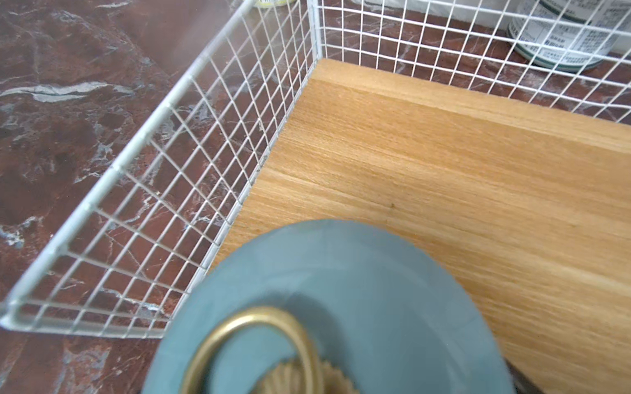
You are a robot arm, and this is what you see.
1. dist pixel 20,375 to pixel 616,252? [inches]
12.0 in.
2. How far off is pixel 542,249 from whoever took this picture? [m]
0.133 m.
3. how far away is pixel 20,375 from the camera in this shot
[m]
0.151 m.
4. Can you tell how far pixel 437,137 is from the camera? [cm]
17.0 cm.
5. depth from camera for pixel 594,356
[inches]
4.4 in.
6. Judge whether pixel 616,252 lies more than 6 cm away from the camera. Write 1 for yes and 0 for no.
1
